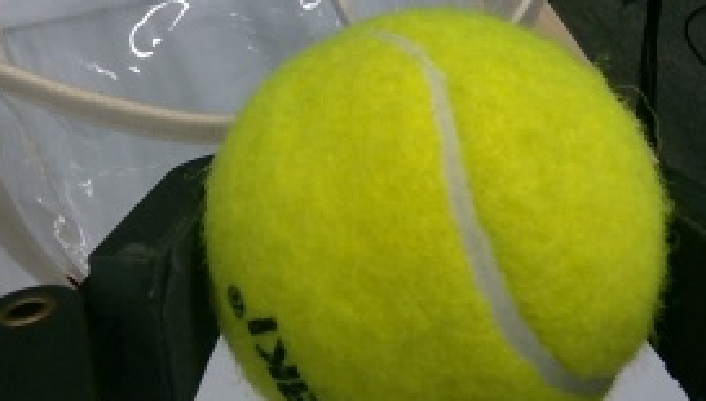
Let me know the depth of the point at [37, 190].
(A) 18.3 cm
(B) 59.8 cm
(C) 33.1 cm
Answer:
C
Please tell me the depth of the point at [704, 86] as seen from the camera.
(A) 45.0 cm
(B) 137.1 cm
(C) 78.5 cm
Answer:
B
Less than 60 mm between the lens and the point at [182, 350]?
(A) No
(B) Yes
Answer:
A
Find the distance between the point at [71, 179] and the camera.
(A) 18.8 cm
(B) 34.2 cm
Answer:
B
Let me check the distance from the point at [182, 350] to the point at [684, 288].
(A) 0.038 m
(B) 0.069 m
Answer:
B
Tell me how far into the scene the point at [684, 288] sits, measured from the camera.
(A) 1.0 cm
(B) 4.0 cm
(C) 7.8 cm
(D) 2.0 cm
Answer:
C
